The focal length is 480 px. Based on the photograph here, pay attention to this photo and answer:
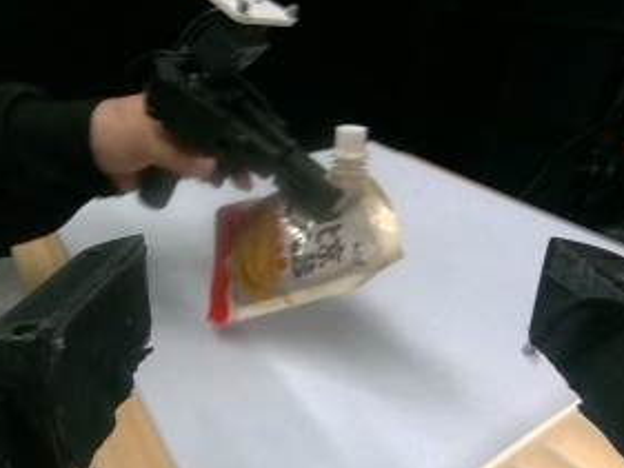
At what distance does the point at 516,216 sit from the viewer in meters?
0.582

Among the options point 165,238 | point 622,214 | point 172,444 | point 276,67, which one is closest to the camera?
point 172,444

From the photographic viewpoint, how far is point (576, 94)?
4.912 feet

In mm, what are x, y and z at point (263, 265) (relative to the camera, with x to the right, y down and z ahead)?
(-33, 21, 325)

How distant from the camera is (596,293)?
8.2 centimetres

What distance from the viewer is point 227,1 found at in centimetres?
26.6

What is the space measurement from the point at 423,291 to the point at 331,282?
0.522 feet

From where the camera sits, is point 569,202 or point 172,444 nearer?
point 172,444

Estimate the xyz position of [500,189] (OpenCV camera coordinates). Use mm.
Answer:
(638, -150, 1664)

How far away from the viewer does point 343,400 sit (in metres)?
0.319

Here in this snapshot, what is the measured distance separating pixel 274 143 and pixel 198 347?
0.162 m

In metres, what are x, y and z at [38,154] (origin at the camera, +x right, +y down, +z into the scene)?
(-0.181, -0.053, 0.312)

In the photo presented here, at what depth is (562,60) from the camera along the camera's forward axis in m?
1.471

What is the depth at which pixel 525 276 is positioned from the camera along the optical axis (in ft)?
1.533

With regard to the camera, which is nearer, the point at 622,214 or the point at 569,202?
the point at 569,202

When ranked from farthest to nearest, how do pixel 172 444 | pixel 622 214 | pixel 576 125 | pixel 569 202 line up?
pixel 622 214, pixel 569 202, pixel 576 125, pixel 172 444

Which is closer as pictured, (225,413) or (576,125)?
(225,413)

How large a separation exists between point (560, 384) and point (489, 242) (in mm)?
203

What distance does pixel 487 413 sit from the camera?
316 mm

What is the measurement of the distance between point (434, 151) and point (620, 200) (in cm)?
83.2

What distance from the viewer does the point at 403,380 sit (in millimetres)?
338

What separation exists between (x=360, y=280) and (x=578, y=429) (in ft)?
0.466

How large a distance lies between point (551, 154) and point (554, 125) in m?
0.095
